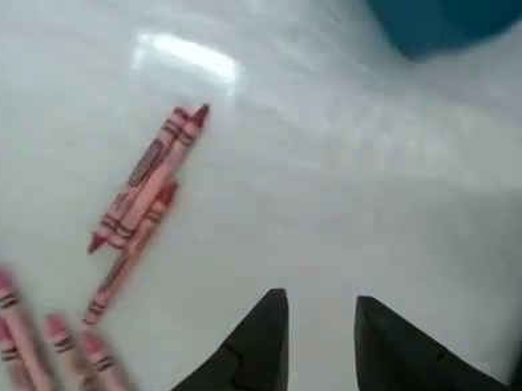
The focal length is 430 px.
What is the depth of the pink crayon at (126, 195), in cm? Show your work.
True size: about 9.2 cm
Edges: (90, 252), (182, 111)
Size in the image = sqrt((182 - 90)^2 + (252 - 111)^2) = 168 px
Distance = focal length * true size / size in the image = 430 * 9.2 / 168 = 23.5 cm
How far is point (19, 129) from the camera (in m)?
0.228
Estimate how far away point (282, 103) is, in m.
0.235
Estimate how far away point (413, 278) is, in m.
0.244
